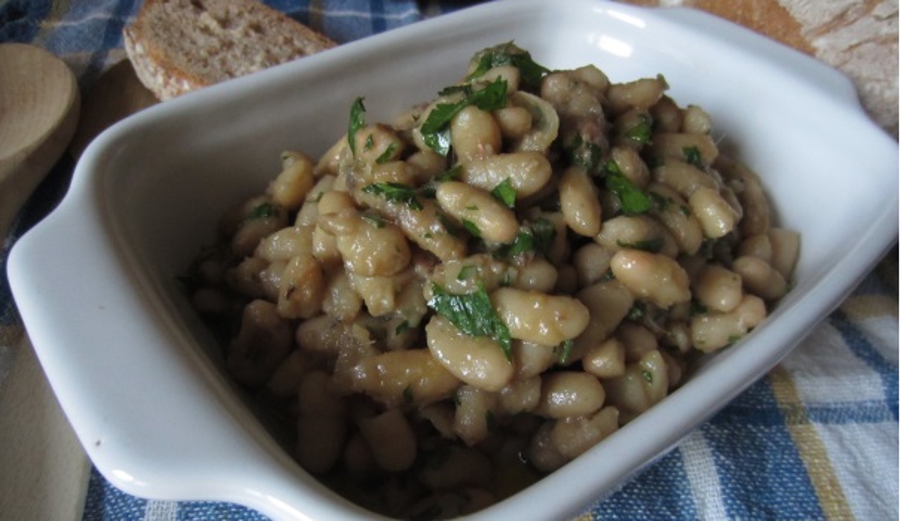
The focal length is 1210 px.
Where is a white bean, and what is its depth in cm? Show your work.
Position in the image: (404, 378)
Opposite edges: (354, 375), (459, 381)
Apparent size = sqrt((459 - 354)**2 + (381 - 375)**2) = 105 px
Actual size ~ 1.8 cm
Depth = focal length * actual size / apparent size = 1210 * 1.8 / 105 = 20.7 cm
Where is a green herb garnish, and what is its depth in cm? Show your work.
Position in the image: (451, 109)
Opposite edges: (423, 139), (506, 82)
Apparent size = sqrt((506 - 423)**2 + (139 - 82)**2) = 101 px
Actual size ~ 1.8 cm
Depth = focal length * actual size / apparent size = 1210 * 1.8 / 101 = 21.6 cm
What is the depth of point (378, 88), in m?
0.265
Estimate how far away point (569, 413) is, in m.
0.207
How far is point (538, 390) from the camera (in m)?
0.208
